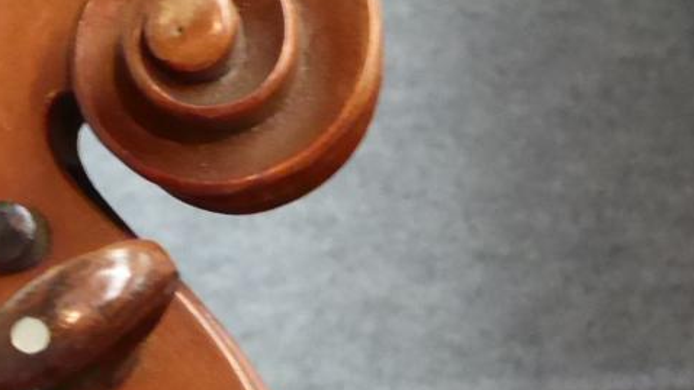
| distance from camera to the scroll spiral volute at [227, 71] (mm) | 267 |
